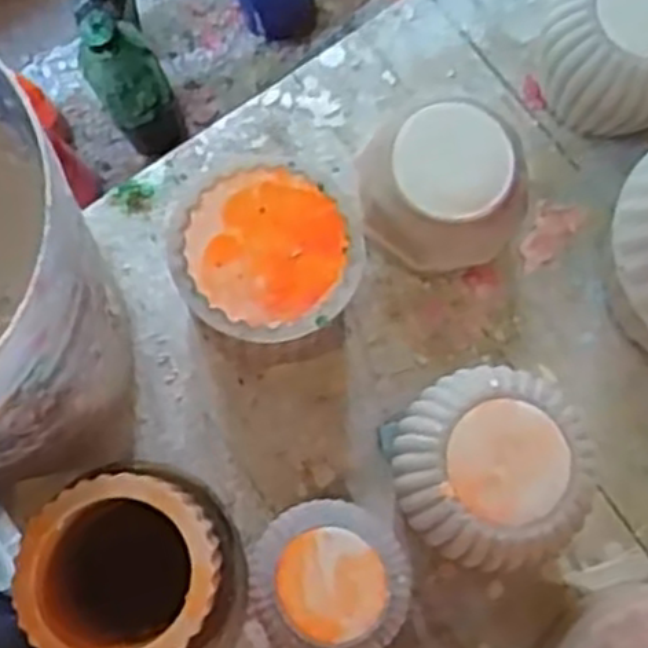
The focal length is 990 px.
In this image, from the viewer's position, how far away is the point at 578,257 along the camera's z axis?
1.899 ft

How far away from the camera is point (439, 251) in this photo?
51.8cm

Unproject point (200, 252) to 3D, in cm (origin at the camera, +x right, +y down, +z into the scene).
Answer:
(-6.0, -3.4, 47.3)

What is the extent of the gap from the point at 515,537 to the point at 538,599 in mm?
99

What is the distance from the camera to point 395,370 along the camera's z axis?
559 millimetres

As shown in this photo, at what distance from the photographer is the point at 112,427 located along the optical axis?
531mm

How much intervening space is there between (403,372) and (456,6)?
0.230m

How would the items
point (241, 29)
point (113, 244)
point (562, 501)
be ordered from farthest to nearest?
point (241, 29) > point (113, 244) > point (562, 501)

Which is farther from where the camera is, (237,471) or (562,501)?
(237,471)

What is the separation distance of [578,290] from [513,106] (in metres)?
0.117

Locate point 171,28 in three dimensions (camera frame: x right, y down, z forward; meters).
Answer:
(-0.155, -0.300, 0.991)

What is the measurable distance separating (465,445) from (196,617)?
0.145 m

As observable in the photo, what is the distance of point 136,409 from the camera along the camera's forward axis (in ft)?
1.795

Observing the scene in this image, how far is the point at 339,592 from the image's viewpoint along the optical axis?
0.450 meters

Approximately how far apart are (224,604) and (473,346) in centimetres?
19.7

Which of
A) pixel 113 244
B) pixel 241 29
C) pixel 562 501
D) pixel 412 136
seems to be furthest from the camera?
pixel 241 29

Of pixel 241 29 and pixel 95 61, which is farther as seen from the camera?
pixel 241 29

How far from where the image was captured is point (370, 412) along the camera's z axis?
553 mm

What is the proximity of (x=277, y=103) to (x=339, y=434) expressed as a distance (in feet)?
0.657

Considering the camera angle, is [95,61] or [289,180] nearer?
[289,180]

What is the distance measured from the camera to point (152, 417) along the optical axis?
546 mm

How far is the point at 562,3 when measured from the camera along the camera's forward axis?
0.533 m

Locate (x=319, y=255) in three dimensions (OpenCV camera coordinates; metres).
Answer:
(-0.002, -0.033, 0.480)
